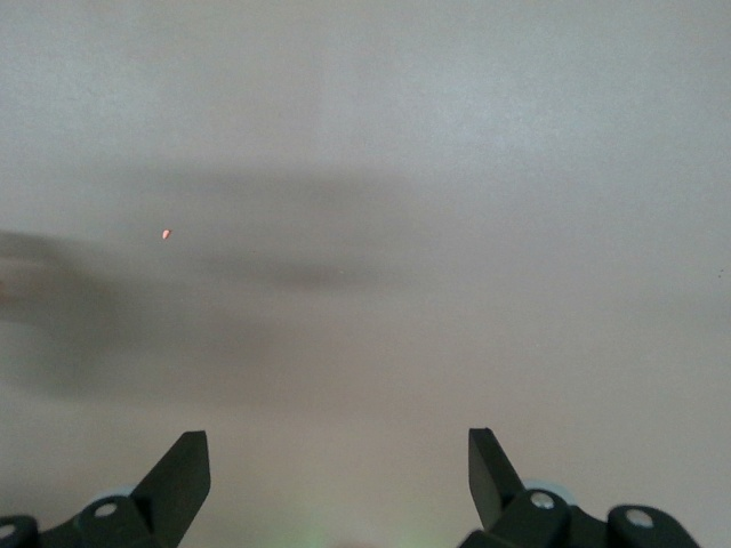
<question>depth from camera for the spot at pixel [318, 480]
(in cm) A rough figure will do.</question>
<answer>64 cm</answer>
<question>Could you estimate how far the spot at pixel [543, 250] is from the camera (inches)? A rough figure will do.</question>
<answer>20 in</answer>
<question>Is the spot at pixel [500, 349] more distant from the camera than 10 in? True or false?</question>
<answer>true</answer>
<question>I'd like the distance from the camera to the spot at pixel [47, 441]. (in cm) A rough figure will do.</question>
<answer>66 cm</answer>
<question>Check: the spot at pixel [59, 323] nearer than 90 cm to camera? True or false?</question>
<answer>true</answer>
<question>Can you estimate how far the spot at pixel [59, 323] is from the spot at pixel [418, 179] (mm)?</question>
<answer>522 mm</answer>
